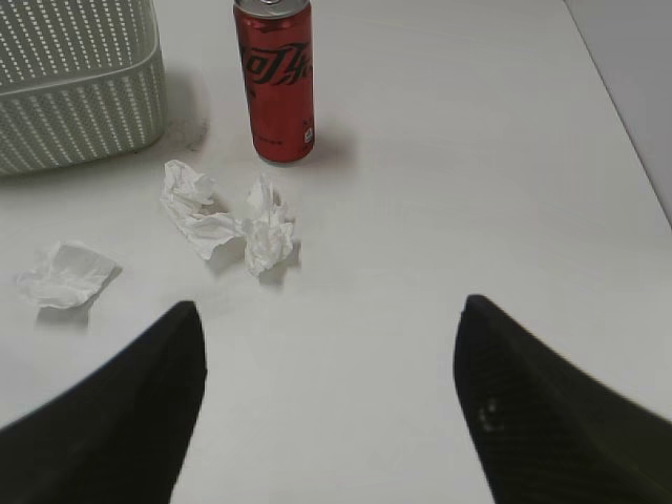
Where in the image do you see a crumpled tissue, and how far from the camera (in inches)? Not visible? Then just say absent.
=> column 64, row 274, 15.2 inches
